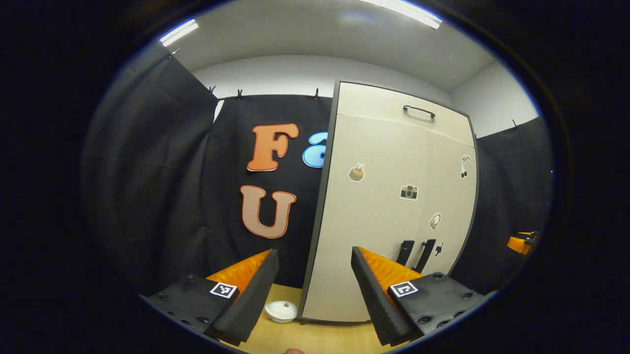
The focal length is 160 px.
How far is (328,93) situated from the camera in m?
1.090

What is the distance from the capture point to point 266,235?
86.5 centimetres

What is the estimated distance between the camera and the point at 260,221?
0.875 m

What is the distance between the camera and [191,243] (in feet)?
2.306

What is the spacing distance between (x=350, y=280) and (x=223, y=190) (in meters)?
0.931

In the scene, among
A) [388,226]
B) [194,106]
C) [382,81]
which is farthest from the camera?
[382,81]

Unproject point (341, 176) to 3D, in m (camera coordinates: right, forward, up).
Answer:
(0.073, 0.425, 0.011)

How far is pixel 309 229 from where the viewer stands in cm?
85.3

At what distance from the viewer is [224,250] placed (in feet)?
2.821

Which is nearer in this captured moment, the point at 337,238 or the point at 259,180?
the point at 337,238

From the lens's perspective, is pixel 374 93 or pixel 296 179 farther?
pixel 296 179

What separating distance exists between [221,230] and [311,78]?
5.097 ft

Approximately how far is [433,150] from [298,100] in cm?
97.1

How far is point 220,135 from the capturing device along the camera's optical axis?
37.86 inches

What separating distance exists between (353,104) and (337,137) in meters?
0.151

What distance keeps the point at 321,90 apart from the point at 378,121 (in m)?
0.917

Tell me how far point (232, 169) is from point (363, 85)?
92.9 centimetres

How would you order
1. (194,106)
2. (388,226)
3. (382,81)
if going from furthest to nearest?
(382,81) > (194,106) > (388,226)

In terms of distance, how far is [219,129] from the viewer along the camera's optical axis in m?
0.971

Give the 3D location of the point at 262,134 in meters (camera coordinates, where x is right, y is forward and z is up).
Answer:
(-0.349, 0.958, 0.340)

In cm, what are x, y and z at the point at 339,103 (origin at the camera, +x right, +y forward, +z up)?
(8.0, 44.6, 28.0)

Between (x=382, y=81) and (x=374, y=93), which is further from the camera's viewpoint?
(x=382, y=81)

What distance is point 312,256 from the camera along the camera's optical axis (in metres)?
0.414
